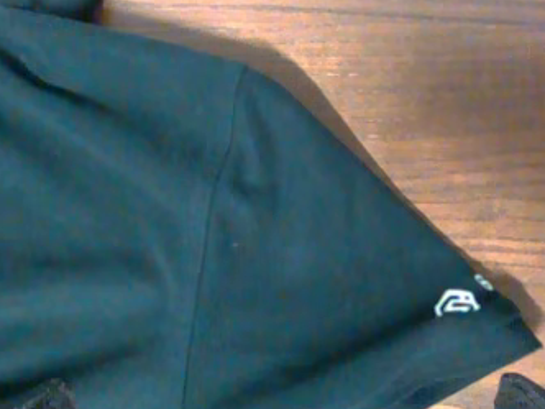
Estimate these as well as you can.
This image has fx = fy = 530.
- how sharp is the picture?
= a bit soft and grainy
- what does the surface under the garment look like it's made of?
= wood, or something wood-look
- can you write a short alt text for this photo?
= a dark teal garment with a small white logo near the sleeve's edge, lying on a brown wood-grain surface.
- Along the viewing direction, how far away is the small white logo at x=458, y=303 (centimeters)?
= 23.2
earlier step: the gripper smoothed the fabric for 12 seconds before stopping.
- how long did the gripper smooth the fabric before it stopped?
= it smoothed the fabric for 12 seconds.
